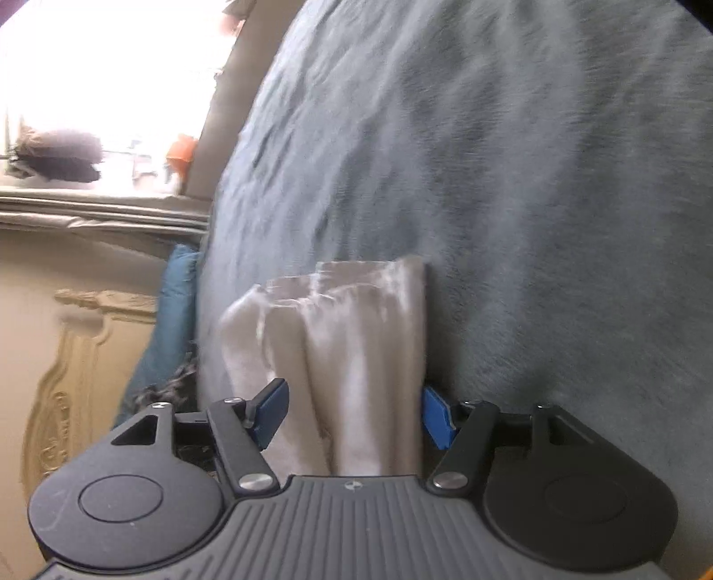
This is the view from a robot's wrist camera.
[INFO] the surface at [103, 316] vs the surface at [567, 131] nearer: The surface at [567, 131]
[INFO] the surface at [204, 206] depth estimate: 168.1 cm
[INFO] depth at the surface at [173, 65]: 148.8 cm
[INFO] direct distance the surface at [256, 154]–the surface at [103, 316]: 145.1 cm
[INFO] distance from camera to the surface at [256, 154]: 52.4 cm
